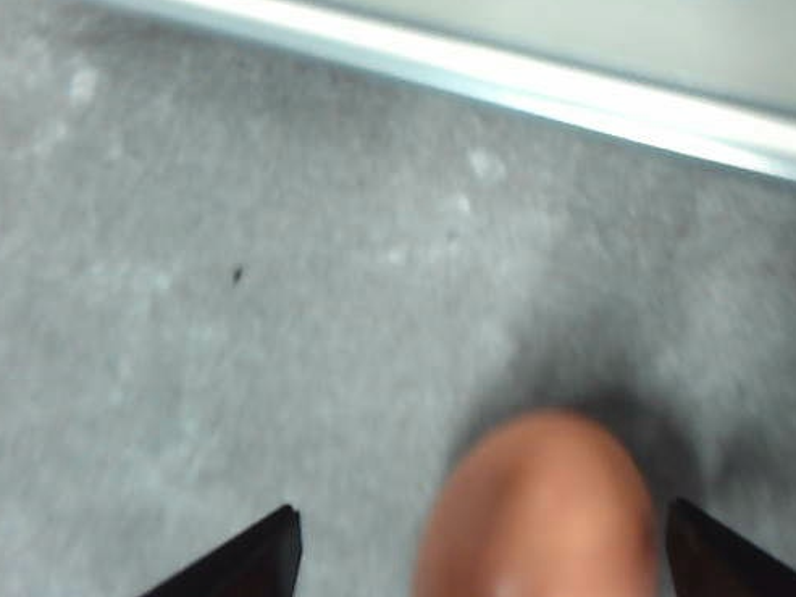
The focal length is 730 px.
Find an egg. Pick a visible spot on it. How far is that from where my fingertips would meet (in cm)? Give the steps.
Where the fingertips would meet: pixel (488, 525), depth ≈ 12.3 cm
Egg: pixel (535, 571), depth ≈ 12.0 cm
Forward = object depth - fingertip depth = 12.0 - 12.3 = -0.3 cm
Right of the fingertips ≈ 0.8 cm
Down from the fingertips ≈ 0.7 cm
Total distance = √(forward² + right² + down²) = √((-0.3)² + 0.8² + 0.7²) = 1.1 cm
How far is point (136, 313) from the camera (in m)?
0.19
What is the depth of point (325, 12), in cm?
15.4
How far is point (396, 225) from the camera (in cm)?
17.7
